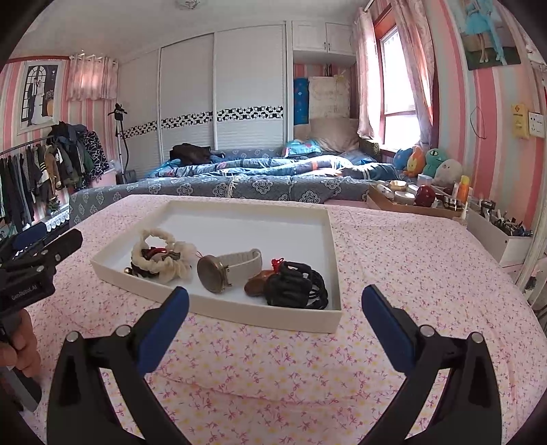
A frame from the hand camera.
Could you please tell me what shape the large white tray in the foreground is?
The large white tray is rectangular, with raised sides.
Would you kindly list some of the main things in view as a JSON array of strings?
["white tray", "bed", "pillow", "hanging clothes", "curtains", "window", "sliding wardrobe doors", "plush toys", "framed picture"]
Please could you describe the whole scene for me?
This is a bedroom with pink striped walls, a bed with blue bedding, and clothes hanging on a rail at the left. In the foreground, a white tray holding a few small items, including a cream ring-shaped one and a black one, rests on a pink floral surface. Black gripper parts with blue tips are visible at the edges of the view.
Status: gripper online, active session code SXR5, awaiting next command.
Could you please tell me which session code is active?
The code is SXR5.
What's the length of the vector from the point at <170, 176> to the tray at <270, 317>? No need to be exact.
76 inches
